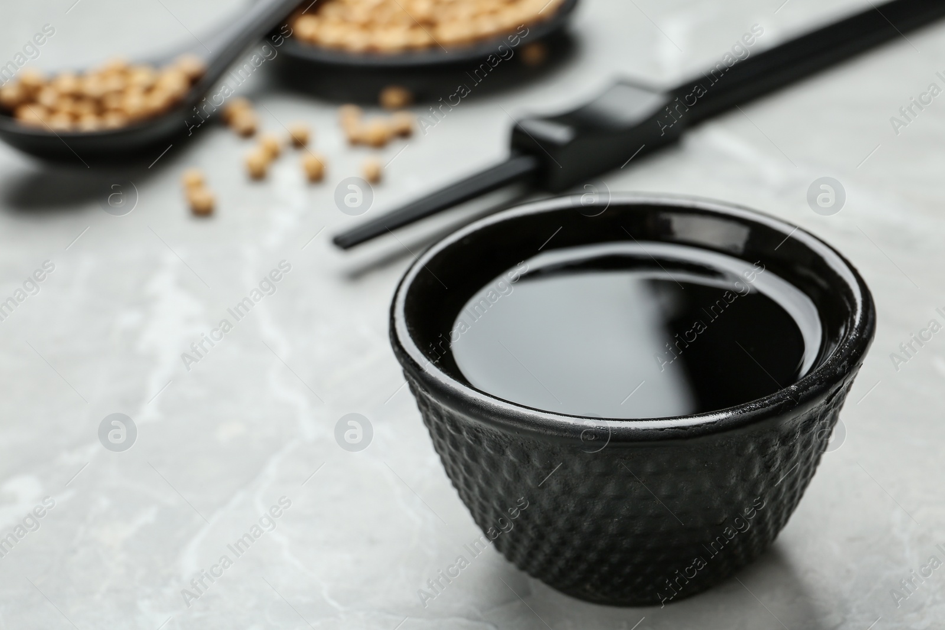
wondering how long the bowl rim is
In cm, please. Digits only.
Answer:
7.4
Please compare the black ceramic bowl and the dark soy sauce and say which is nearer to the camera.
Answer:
black ceramic bowl
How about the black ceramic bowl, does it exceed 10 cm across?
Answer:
no
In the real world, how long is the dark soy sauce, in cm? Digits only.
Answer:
6.5
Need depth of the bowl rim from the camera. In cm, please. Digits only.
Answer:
22.1
